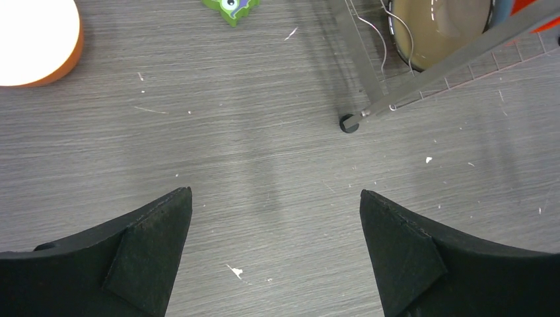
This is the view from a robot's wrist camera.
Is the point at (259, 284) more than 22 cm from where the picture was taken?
yes

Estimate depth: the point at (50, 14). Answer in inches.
Close to 10.2 in.

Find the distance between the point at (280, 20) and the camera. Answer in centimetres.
I'd estimate 35.4 cm.

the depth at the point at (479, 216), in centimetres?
Depth: 37.8 cm.

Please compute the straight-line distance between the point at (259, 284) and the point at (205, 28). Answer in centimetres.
About 30.6 cm, straight-line.

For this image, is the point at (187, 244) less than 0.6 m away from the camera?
yes

